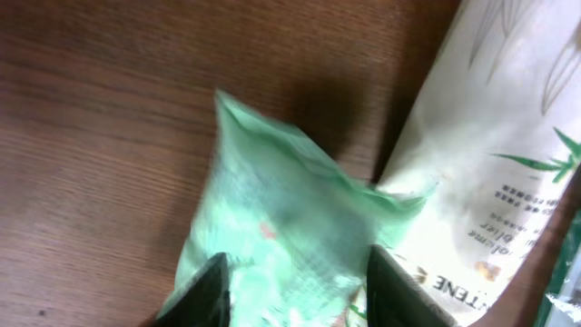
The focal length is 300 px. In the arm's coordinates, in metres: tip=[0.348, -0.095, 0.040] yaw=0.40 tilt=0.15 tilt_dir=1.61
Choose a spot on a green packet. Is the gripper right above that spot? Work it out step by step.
Green packet: pixel (293, 219)
Spot straight below the gripper: (283, 201)
Error right in the picture: about 0.001 m
Error up in the picture: about 0.014 m (measured in the arm's xy plane; from this camera angle, the point appears below the landing spot)
Picture right, in the arm's axes = (cos(yaw), sin(yaw)) = (cos(0.40), sin(0.40)) = (0.921, 0.389)
Picture up, in the arm's axes = (-sin(yaw), cos(yaw)) = (-0.389, 0.921)
Move = error right * picture right + error up * picture up = 0.001 * (0.921, 0.389) + 0.014 * (-0.389, 0.921) = (-0.005, 0.013) m
Target = tip + move = (0.348, -0.095) + (-0.005, 0.013) = (0.343, -0.082) m
Length of the move = sqrt((-0.005)^2 + 0.013^2) = 0.014 m
Lined up (within 0.02 m)? 0.014 < 0.02, so yes
